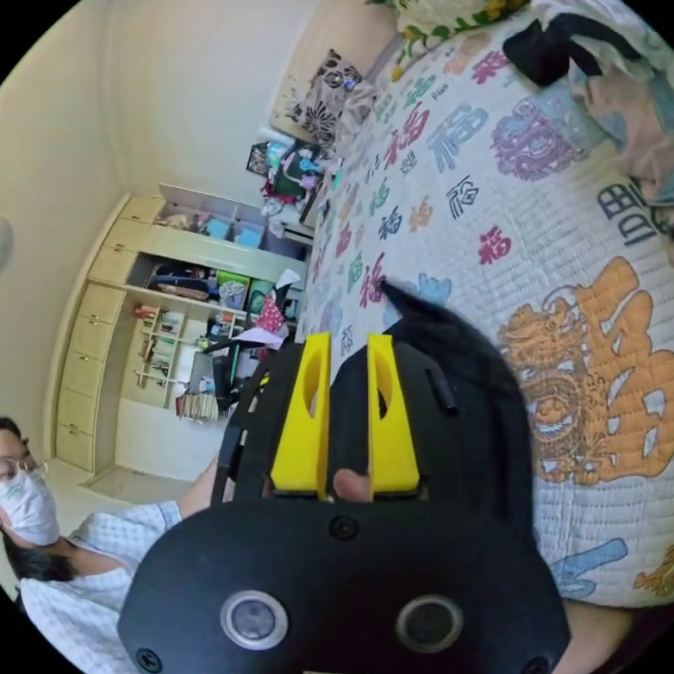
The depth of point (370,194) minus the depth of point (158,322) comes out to -193 centimetres.
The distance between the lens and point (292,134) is 162 centimetres.
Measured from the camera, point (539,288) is 17 centimetres away.
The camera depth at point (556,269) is 16 centimetres.
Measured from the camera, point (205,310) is 255 centimetres away.
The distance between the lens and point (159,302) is 244 centimetres.
